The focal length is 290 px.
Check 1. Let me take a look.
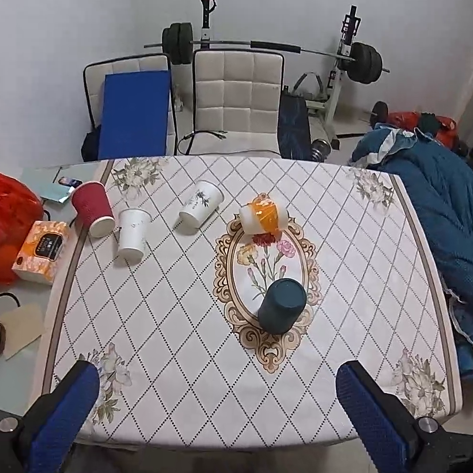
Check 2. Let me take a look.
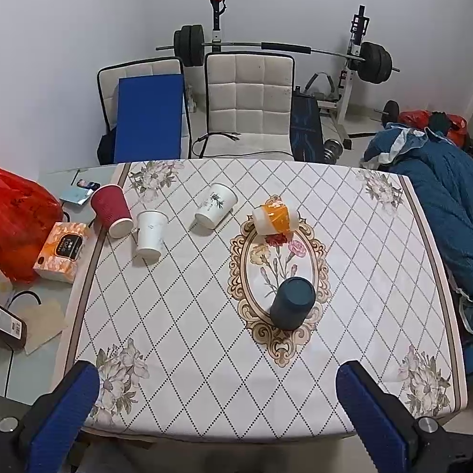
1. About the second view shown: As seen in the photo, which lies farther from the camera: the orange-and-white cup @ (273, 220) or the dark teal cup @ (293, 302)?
orange-and-white cup
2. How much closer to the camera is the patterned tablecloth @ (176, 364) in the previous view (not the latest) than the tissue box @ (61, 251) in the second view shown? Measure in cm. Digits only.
9.4
